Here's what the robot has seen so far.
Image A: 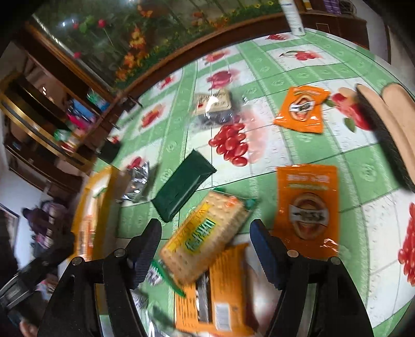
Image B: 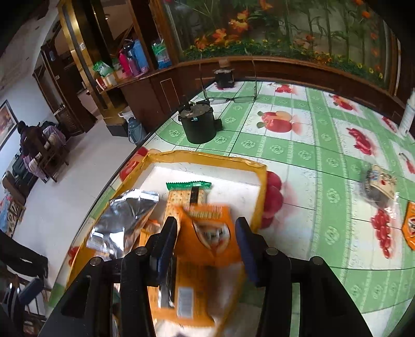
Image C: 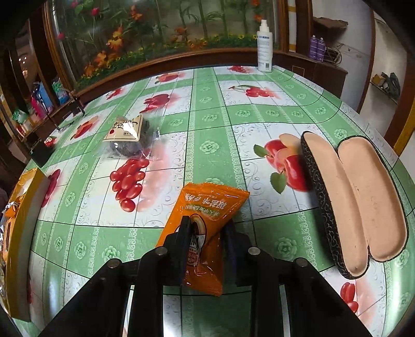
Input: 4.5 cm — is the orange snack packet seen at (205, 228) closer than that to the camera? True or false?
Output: False.
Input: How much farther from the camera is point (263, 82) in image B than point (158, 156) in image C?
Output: 23.6 cm.
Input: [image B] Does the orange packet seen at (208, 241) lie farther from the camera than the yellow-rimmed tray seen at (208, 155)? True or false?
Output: False.
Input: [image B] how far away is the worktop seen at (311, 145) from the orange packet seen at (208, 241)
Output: 23.8 cm.
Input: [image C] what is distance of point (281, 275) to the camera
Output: 6.0 cm.
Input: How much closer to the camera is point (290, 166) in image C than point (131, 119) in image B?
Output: 128.7 cm.
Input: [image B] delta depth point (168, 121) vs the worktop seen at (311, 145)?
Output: 9.6 cm.
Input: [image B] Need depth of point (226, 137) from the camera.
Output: 28.2 cm.
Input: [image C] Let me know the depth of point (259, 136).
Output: 19.0 cm.
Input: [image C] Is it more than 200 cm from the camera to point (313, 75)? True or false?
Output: False.
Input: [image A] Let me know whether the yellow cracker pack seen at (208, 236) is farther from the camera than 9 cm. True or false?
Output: True.
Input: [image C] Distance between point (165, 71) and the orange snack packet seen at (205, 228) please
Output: 119.6 cm.
